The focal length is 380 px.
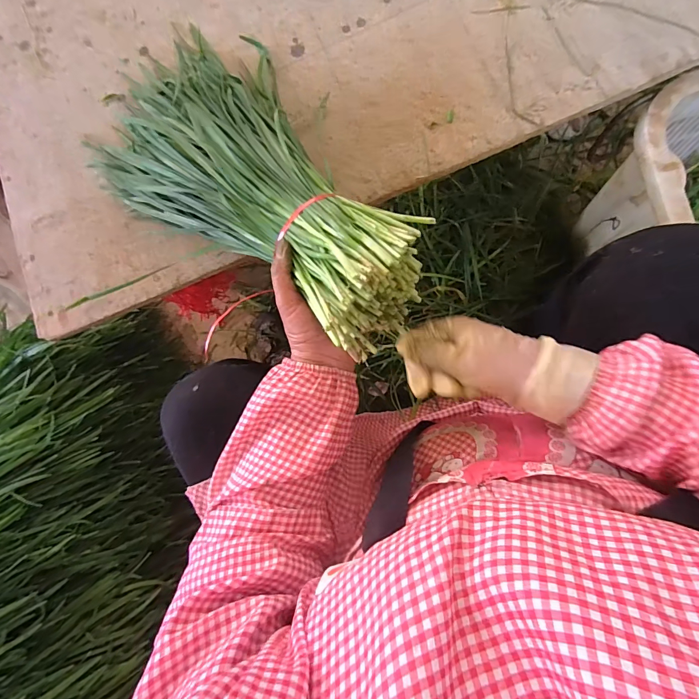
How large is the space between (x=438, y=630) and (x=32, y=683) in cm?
48.8

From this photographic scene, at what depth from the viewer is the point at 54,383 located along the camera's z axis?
0.604 meters

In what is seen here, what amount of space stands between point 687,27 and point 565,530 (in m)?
0.533

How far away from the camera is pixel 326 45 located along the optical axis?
451mm

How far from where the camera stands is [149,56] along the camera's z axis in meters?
0.485

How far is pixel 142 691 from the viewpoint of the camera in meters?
0.209

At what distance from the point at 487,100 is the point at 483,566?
45.6 centimetres

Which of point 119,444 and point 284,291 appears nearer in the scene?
point 284,291

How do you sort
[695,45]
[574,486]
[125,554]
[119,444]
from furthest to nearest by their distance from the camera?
[119,444] → [125,554] → [695,45] → [574,486]

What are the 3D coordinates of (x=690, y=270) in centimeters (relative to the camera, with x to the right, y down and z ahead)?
(26.8, -6.2, 29.6)

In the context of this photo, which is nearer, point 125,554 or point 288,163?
point 288,163

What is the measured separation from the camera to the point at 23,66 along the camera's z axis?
502 millimetres

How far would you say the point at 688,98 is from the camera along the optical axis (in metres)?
0.412

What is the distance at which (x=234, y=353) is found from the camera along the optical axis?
0.827 m

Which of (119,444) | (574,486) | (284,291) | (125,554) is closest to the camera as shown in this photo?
(574,486)

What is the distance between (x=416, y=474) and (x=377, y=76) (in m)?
0.439

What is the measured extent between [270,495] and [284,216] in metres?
0.233

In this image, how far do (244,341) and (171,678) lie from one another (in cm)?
66.2

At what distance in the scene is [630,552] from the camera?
15.9 centimetres

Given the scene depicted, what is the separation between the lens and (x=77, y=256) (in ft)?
1.527

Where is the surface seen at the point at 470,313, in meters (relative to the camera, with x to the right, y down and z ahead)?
(0.186, -0.056, 0.578)

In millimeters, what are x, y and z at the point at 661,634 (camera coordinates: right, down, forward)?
(107, 97, 128)

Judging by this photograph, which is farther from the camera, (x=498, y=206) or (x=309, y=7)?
(x=498, y=206)
